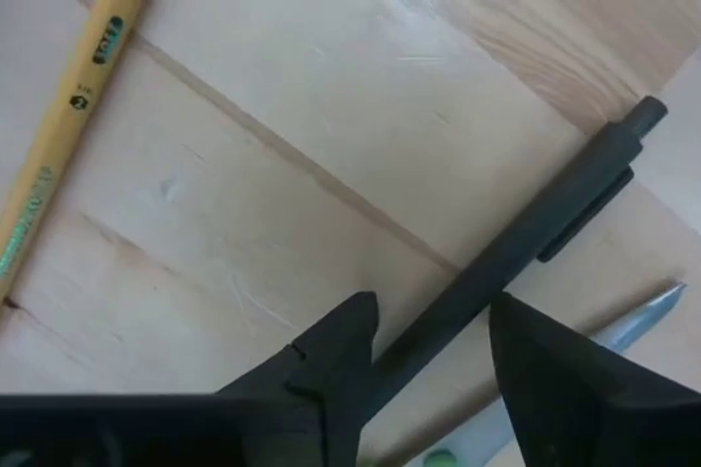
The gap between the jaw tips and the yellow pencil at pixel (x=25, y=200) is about 10.2 cm.
